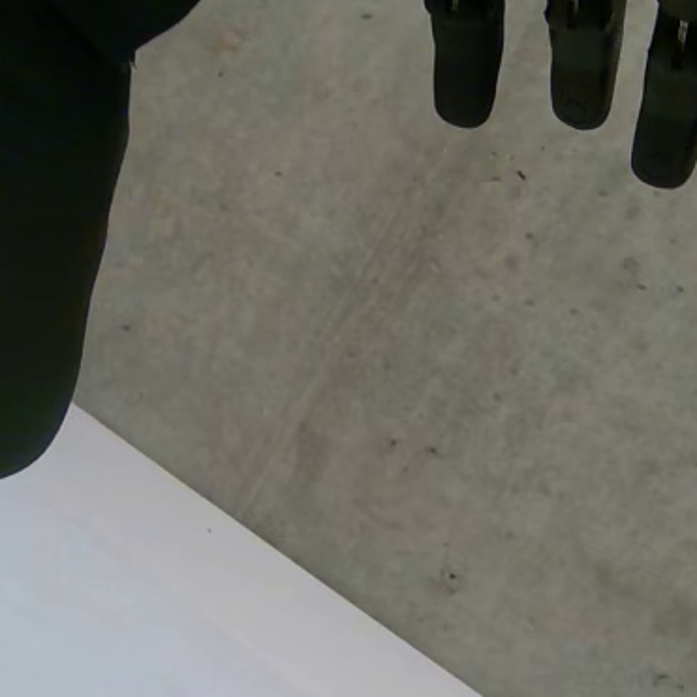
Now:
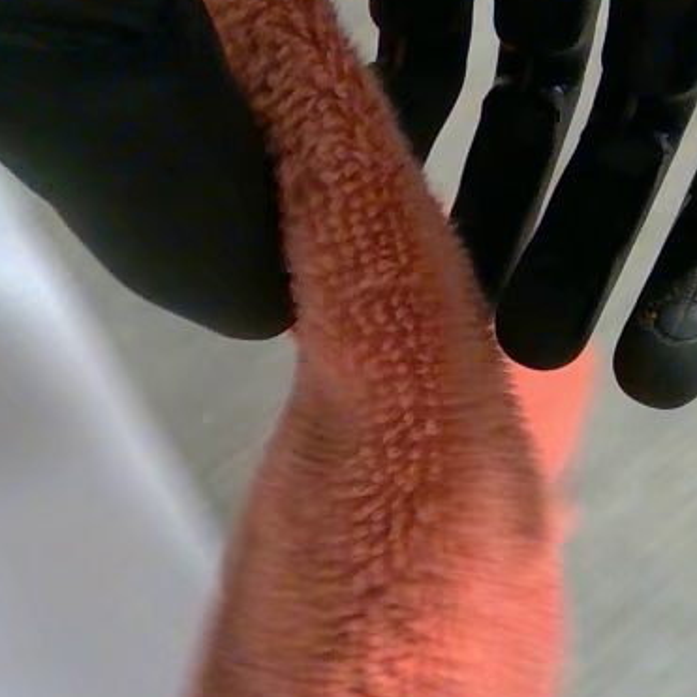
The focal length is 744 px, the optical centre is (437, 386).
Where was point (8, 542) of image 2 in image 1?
[132, 591]
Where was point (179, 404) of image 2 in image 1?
[205, 430]
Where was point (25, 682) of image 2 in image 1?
[207, 690]
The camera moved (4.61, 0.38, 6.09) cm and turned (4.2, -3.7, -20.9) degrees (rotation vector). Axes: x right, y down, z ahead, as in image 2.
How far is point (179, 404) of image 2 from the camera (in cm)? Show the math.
Match in image 1: (205, 430)
Lens distortion: small
Corrected for the turn = (205, 430) rotated by (-4.2, 3.7, 20.9) degrees = (245, 406)
Disparity in x = 245 - 179 = 66 px
Pixels from centre = 245 - 437 = -192 px
Depth = (focal length * move right - pixels from centre * move ahead) / disparity = (744 * 4.61 - (-192) * 6.09) / 66 = (3429.84 - (-1169.28)) / 66 = 4599.12 / 66 = 69.7 cm
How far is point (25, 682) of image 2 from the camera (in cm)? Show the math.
Match in image 1: (207, 690)
Lens distortion: small
Corrected for the turn = (207, 690) rotated by (-4.2, 3.7, 20.9) degrees = (149, 651)
Disparity in x = 149 - 25 = 124 px
Pixels from centre = 149 - 437 = -288 px
Depth = (focal length * move right - pixels from centre * move ahead) / disparity = (744 * 4.61 - (-288) * 6.09) / 124 = (3429.84 - (-1753.92)) / 124 = 5183.76 / 124 = 41.8 cm
